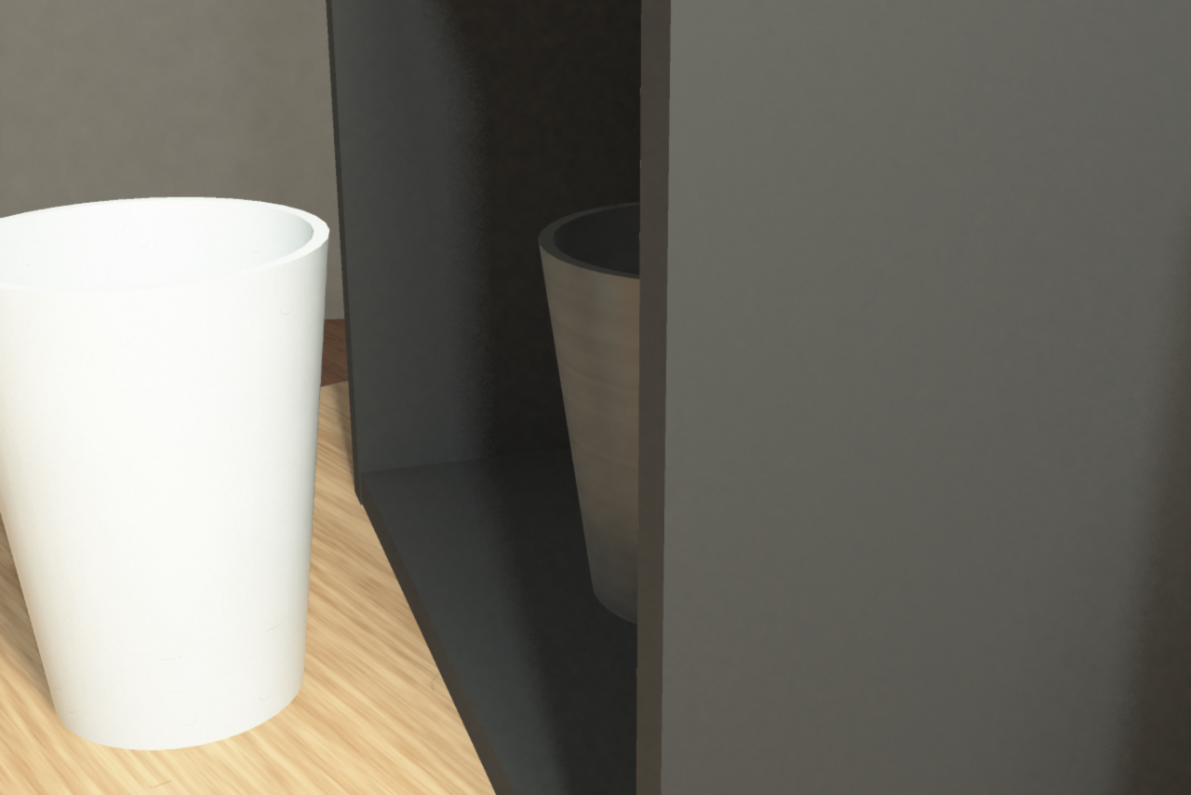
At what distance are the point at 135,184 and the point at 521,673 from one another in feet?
11.19

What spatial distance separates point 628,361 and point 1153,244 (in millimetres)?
136

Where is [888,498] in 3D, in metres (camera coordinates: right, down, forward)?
(0.036, 0.013, 0.199)

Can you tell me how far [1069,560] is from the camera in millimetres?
211

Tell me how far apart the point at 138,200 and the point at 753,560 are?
0.20 metres

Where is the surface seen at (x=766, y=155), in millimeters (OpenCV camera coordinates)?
(19, -27, 179)

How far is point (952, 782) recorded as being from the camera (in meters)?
0.22

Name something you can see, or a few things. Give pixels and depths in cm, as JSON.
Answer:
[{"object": "cup", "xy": [163, 457], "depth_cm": 29.2}]

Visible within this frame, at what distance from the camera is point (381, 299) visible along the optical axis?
0.42 m

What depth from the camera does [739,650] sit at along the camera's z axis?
0.654 feet

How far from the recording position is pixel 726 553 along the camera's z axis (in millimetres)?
194

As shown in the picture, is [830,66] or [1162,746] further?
[1162,746]

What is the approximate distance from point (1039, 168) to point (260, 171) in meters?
3.51

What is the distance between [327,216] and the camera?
363.4 centimetres

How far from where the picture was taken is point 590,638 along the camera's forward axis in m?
0.34

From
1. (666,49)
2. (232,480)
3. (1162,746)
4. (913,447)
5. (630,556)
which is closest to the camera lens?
(666,49)

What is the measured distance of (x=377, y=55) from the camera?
397 millimetres

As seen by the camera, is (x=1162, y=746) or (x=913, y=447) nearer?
(x=913, y=447)
